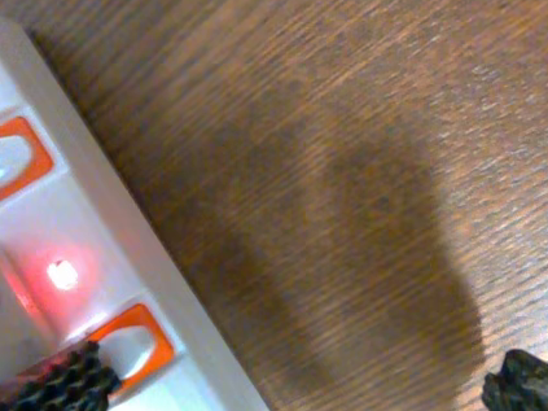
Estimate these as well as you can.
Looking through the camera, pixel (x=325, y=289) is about 12 centimetres away.
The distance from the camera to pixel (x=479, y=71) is 10 centimetres.
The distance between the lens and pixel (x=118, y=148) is 13 centimetres.
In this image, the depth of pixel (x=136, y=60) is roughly 12 centimetres.
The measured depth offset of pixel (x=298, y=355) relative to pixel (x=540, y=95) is 2 centimetres.
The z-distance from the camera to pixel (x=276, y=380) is 12 centimetres.
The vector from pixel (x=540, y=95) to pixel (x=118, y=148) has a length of 11 centimetres.
